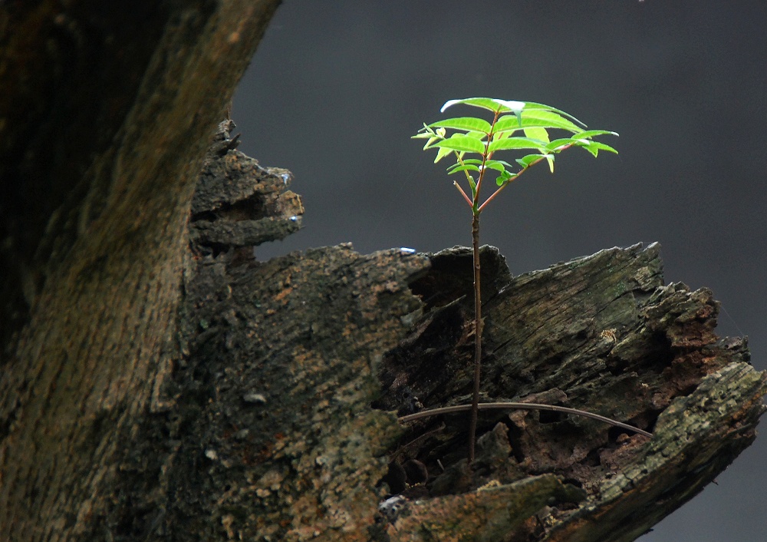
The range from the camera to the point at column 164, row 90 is 447 millimeters.
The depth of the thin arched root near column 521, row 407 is 693 millimeters.
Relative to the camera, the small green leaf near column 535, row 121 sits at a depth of 615 millimeters.
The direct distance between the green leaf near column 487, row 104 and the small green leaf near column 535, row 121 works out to 33 millimeters.
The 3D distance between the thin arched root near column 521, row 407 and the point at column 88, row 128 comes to 387 millimeters.
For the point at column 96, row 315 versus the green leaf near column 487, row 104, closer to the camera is the point at column 96, row 315.
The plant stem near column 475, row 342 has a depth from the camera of 683 millimeters.
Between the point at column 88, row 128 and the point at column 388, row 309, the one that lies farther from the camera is the point at column 388, row 309.
